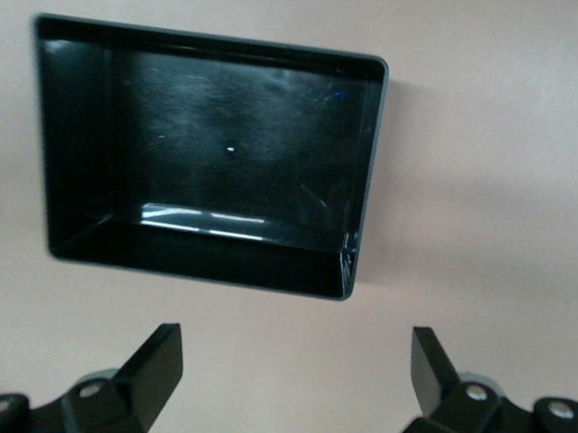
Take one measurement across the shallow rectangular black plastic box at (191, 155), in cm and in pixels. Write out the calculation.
Physical size ≈ 33.8 cm
Edge pixels: (43, 135), (367, 179)
Size in pixels = √((367 - 43)² + (179 - 135)²) = 327 px
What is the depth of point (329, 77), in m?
0.445
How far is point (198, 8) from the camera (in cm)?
43.3
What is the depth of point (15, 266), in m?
0.528
